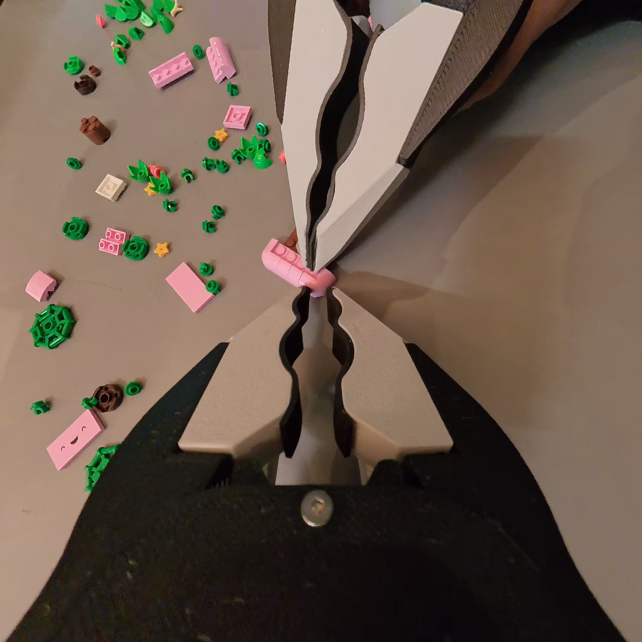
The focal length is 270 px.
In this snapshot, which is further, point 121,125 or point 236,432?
point 121,125

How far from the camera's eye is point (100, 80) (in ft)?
0.754

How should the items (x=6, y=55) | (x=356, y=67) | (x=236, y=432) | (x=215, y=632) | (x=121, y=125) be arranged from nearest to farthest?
1. (x=215, y=632)
2. (x=236, y=432)
3. (x=356, y=67)
4. (x=121, y=125)
5. (x=6, y=55)

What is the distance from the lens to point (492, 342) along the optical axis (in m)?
0.138

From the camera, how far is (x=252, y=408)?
0.073 metres

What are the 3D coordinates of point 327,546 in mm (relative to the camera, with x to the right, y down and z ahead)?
(1, 37, 45)

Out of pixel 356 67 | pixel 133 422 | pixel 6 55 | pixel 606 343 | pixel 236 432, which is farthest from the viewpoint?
pixel 6 55

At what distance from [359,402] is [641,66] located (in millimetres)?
257

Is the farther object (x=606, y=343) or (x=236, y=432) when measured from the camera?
(x=606, y=343)

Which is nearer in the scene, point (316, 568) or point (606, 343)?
point (316, 568)

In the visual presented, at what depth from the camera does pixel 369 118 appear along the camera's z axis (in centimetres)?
10.1

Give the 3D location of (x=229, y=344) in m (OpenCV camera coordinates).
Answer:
(-0.032, 0.008, 0.095)

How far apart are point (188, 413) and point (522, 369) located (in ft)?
0.479

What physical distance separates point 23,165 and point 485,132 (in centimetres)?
34.3

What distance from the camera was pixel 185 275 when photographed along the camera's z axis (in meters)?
0.171

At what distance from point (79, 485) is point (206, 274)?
137 millimetres

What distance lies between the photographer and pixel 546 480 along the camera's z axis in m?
0.121

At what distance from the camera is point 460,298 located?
0.475ft

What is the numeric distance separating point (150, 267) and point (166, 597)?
0.597 feet

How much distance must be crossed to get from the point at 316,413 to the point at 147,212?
0.177 metres

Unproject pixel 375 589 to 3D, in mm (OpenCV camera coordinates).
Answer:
(8, 40, 41)

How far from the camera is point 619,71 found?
15.9cm

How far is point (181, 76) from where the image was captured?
0.216 meters
